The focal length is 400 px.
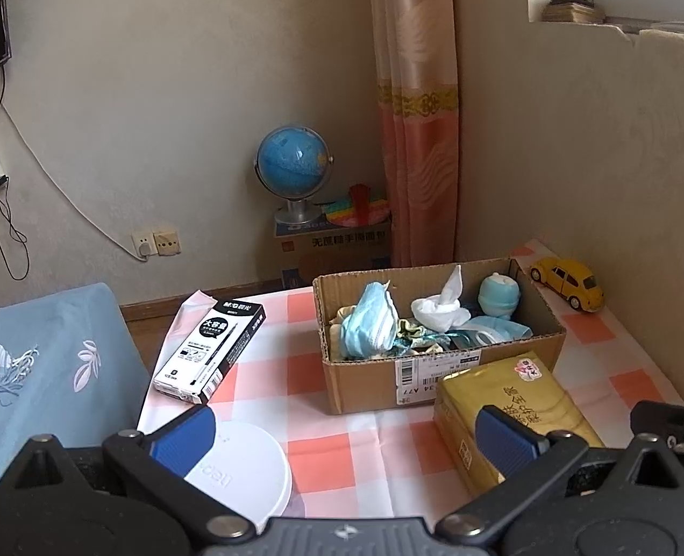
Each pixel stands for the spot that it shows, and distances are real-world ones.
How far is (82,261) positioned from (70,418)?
2.907 feet

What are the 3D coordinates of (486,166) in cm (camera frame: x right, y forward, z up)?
(29.8, 77.6, 23.6)

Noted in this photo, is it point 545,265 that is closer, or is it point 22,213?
point 545,265

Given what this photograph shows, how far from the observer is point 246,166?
122.9 centimetres

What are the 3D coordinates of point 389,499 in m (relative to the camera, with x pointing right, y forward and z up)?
(0.037, 0.277, -0.171)

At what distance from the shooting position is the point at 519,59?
555mm

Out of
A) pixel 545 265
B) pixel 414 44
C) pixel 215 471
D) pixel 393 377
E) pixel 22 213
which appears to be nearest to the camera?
pixel 215 471

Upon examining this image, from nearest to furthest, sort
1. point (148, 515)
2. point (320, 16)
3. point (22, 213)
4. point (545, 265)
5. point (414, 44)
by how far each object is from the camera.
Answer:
point (148, 515)
point (545, 265)
point (414, 44)
point (320, 16)
point (22, 213)

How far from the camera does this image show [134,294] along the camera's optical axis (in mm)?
1394

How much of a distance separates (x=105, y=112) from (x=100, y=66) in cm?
15.8

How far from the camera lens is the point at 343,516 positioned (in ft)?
0.880

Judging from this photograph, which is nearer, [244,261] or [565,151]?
[565,151]

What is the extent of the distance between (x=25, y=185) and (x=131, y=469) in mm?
1536

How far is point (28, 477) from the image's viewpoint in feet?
0.203

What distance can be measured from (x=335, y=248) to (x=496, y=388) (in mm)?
884

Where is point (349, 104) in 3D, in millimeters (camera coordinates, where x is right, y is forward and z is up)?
(22, 1179, 549)

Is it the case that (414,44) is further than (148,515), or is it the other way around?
(414,44)

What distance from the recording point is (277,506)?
215 mm

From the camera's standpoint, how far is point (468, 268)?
429mm

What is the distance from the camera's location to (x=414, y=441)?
12.68 inches

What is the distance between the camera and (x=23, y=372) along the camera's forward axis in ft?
1.790

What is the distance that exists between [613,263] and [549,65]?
0.306m

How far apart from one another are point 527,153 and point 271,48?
2.728 ft
